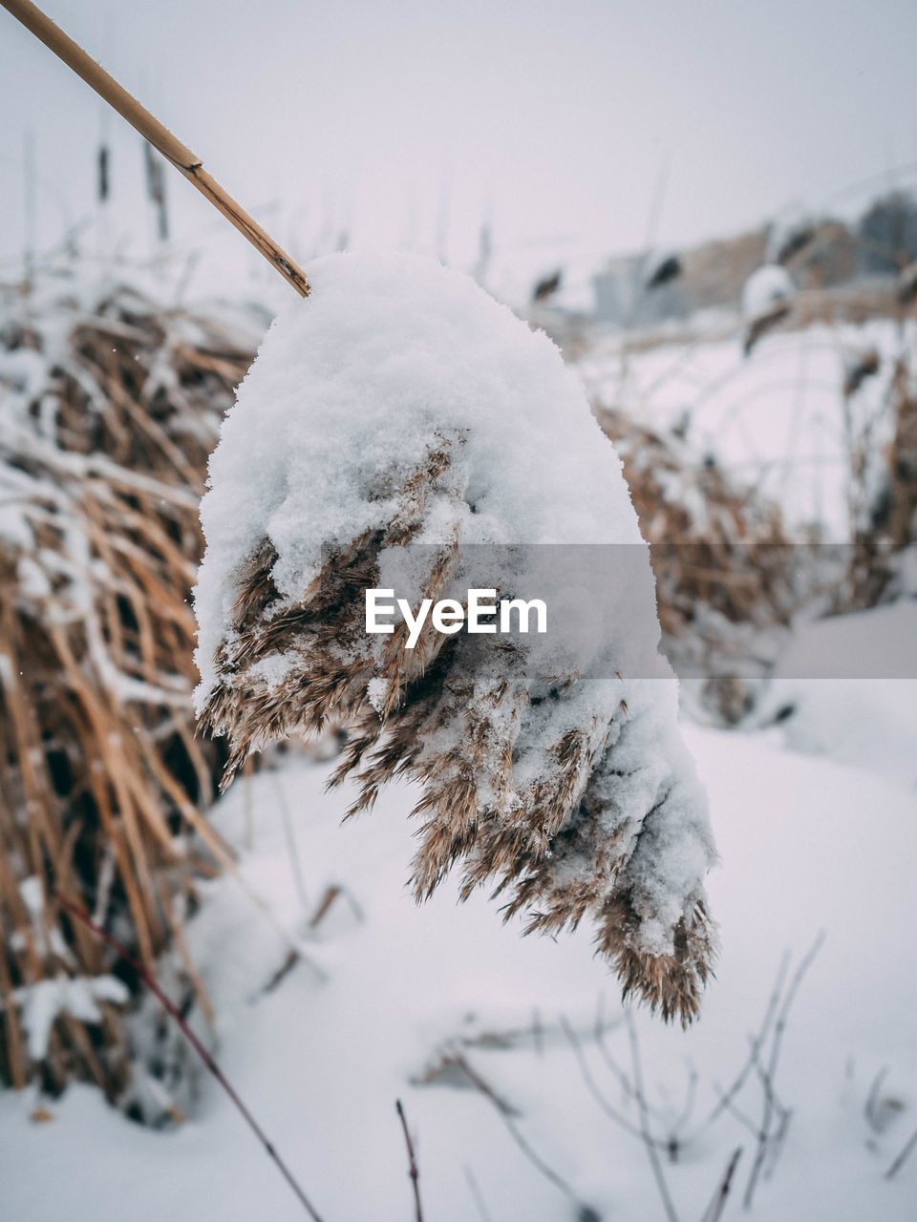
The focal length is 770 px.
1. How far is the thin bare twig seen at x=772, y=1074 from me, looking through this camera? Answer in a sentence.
The range from the camera to the thin bare twig seen at x=772, y=1074 is 17 inches.
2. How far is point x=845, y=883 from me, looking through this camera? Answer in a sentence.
The range from the camera to point x=845, y=883 is 20 inches.
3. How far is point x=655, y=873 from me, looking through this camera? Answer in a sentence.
The range from the camera to point x=655, y=873 is 10 inches.
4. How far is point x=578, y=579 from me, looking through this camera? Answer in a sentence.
The range from the camera to point x=578, y=579 is 9 inches.
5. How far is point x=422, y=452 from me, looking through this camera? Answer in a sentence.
The range from the camera to point x=422, y=452 is 9 inches.
